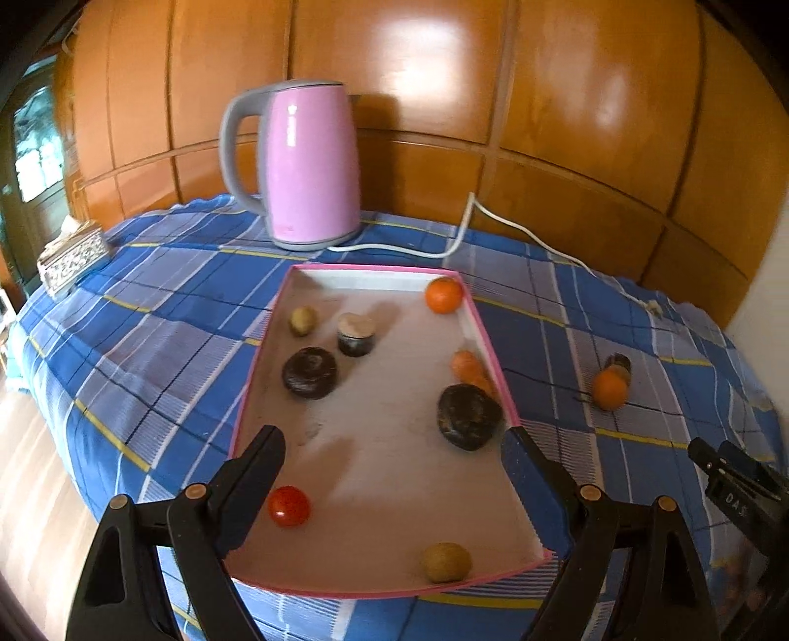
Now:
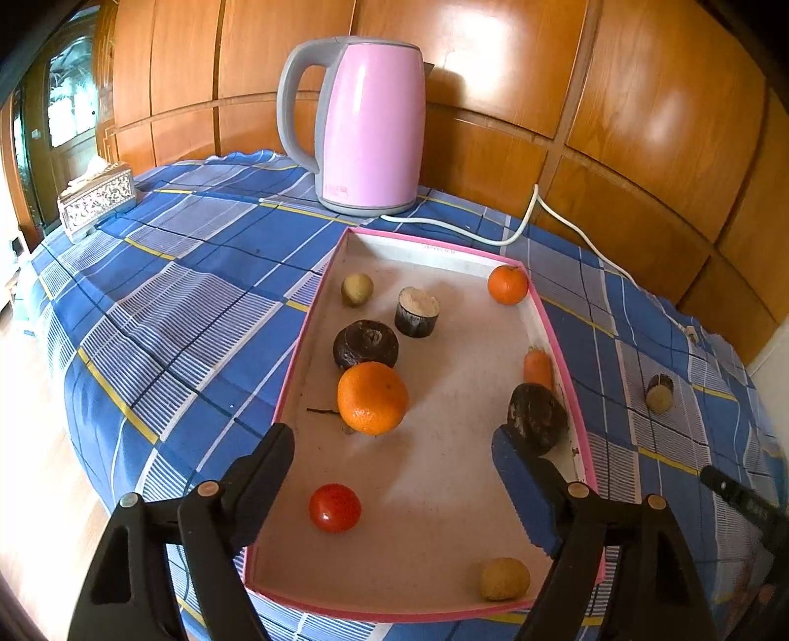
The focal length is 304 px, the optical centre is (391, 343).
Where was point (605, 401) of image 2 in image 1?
[554, 389]
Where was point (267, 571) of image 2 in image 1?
[238, 561]
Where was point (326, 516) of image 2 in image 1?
[281, 514]
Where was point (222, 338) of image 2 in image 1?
[195, 377]
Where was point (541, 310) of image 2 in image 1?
[475, 314]
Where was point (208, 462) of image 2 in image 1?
[190, 480]
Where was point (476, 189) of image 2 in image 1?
[420, 205]
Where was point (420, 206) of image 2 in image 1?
[365, 231]
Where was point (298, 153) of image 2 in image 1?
[245, 198]
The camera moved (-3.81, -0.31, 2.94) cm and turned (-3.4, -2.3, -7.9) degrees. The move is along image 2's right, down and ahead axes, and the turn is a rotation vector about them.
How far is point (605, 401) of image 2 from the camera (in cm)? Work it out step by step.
Match in image 1: (554, 389)
Lens distortion: too large to triangulate
Estimated depth ≈ 22.8 cm
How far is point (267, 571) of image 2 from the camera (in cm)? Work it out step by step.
Match in image 1: (238, 561)
Lens distortion: too large to triangulate
Estimated depth ≈ 11.0 cm
